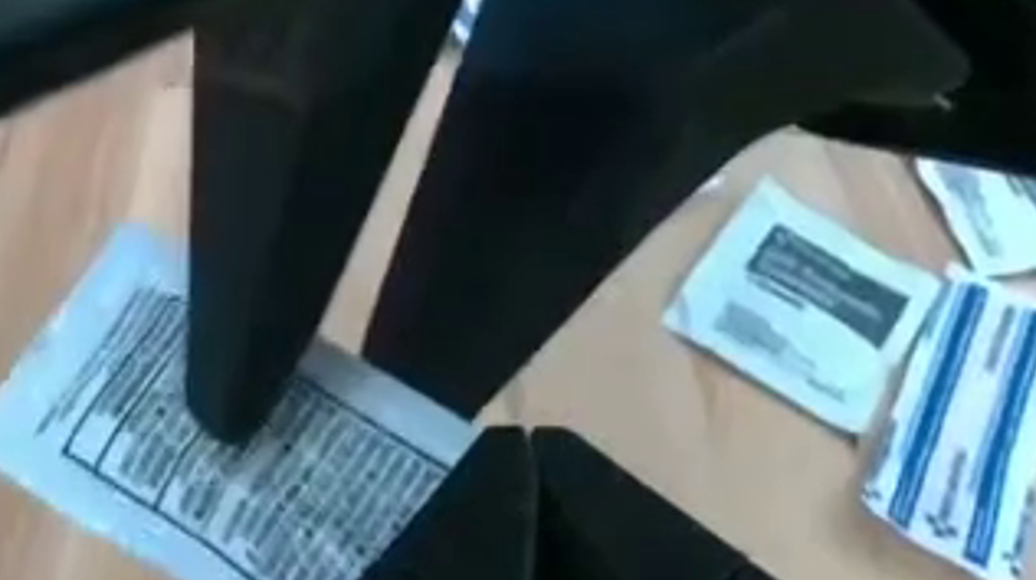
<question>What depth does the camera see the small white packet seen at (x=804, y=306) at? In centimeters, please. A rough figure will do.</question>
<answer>It's roughly 26 cm from the lens.</answer>
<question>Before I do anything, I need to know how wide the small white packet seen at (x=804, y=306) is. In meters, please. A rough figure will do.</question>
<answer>0.05 m, roughly.</answer>
